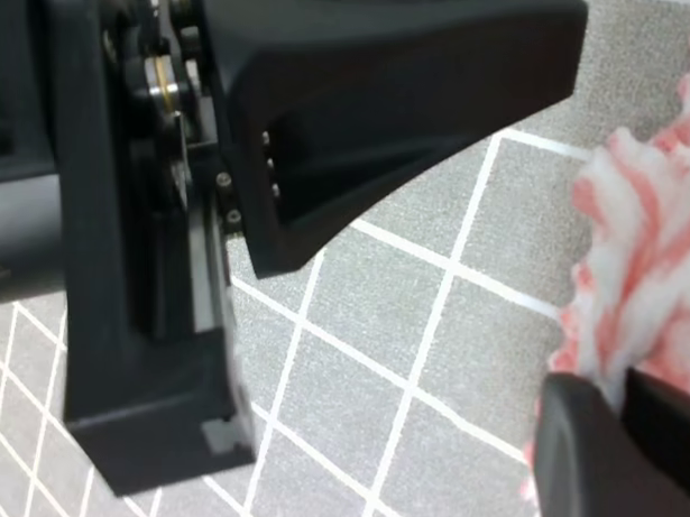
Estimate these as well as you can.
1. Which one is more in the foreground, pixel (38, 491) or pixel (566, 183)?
pixel (566, 183)
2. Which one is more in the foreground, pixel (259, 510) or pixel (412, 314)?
pixel (412, 314)
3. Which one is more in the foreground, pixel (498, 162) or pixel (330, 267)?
pixel (498, 162)
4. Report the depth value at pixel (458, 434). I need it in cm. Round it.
19
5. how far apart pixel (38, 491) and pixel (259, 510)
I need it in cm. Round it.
17
